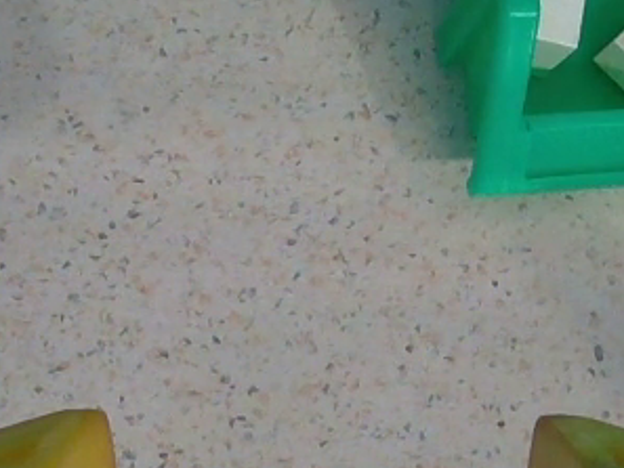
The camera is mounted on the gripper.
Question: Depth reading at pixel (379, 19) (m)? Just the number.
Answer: 0.290

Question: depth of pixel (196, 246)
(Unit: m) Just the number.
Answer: 0.274

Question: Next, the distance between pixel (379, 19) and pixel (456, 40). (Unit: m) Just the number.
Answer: 0.036

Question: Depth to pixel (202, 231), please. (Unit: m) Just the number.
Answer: 0.275

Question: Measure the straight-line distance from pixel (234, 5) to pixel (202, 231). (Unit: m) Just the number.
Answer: 0.082

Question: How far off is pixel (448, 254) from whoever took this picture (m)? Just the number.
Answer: 0.280

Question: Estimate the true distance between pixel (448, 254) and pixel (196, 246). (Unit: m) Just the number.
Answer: 0.085

